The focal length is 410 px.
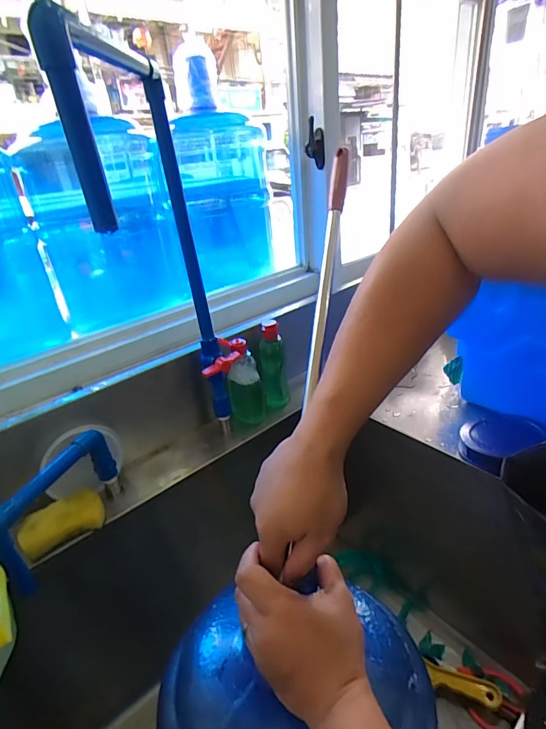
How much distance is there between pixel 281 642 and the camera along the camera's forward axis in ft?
1.002

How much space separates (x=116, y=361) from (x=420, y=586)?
71.2cm

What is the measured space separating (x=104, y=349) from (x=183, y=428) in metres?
0.186

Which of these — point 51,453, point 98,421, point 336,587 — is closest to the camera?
point 336,587

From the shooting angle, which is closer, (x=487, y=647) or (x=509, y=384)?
(x=509, y=384)

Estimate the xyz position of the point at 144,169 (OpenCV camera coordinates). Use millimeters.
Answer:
(-239, -361, 761)

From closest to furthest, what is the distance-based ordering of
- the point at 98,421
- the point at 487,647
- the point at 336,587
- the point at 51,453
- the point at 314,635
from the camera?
the point at 314,635, the point at 336,587, the point at 51,453, the point at 98,421, the point at 487,647

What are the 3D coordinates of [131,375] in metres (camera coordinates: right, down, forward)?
(-0.211, 0.017, 0.614)

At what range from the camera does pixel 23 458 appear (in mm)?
566

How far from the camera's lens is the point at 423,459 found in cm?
73.7

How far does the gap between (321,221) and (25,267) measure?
595 mm

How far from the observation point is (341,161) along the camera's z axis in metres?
0.511

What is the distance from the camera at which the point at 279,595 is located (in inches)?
12.74

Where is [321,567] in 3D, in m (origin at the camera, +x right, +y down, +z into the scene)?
(0.042, 0.177, 0.358)

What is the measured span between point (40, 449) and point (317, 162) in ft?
2.313

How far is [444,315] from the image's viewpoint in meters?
0.316

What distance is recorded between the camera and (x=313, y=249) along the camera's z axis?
3.127 ft

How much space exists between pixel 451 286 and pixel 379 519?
661 millimetres

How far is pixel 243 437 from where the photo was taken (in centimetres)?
70.0

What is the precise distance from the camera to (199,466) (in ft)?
2.116

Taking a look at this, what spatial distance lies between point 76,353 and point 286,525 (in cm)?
49.9

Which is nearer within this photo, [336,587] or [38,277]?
[336,587]

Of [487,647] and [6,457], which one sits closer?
[6,457]
